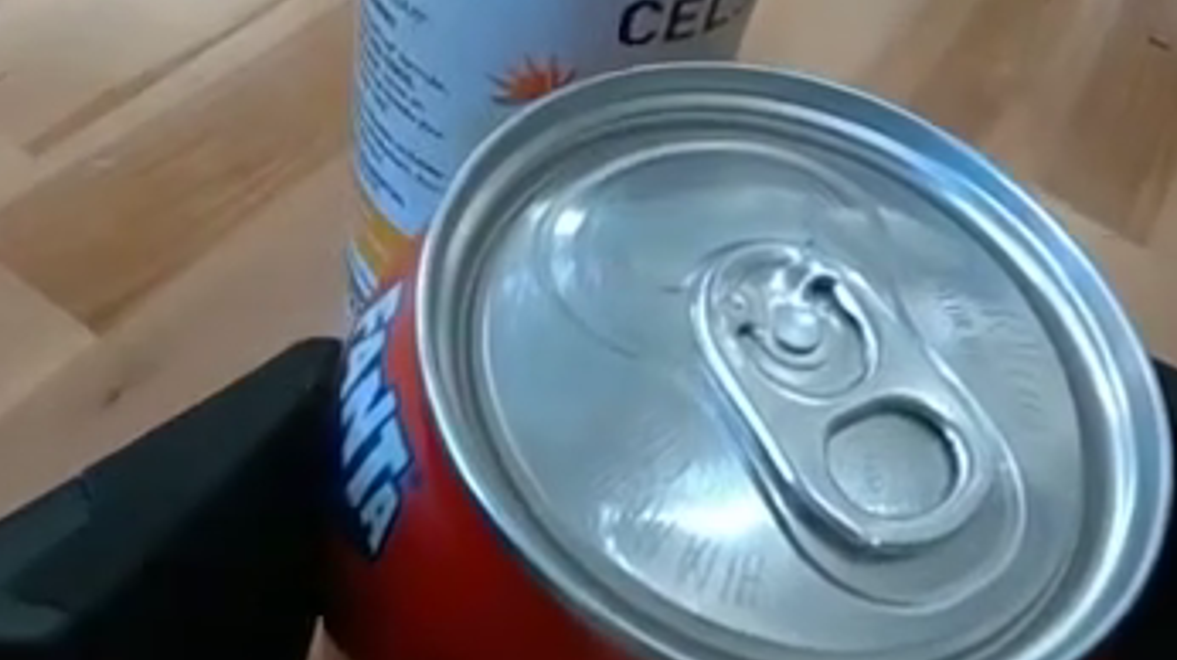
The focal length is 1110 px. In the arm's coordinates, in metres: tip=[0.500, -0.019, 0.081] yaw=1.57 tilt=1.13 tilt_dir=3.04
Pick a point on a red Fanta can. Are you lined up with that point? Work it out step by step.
Red Fanta can: at (750, 437)
Spot straight below the gripper: (688, 394)
Offset right in the picture ≈ -0.003 m
Offset up in the picture ≈ -0.020 m
Picture right, in the arm's axes = (cos(yaw), sin(yaw)) = (cos(1.57), sin(1.57)) = (0.001, 1.000)
Picture up, in the arm's axes = (-sin(yaw), cos(yaw)) = (-1.000, 0.001)
Move = offset right * picture right + offset up * picture up = -0.003 * (0.001, 1.000) + (-0.020) * (-1.000, 0.001) = (0.020, -0.003) m
Target = tip + move = (0.500, -0.019) + (0.020, -0.003) = (0.520, -0.022) m
Distance to move = sqrt(0.020^2 + (-0.003)^2) = 0.02022 m
Lined up (within 0.02 m)? 0.02022 >= 0.02, so no
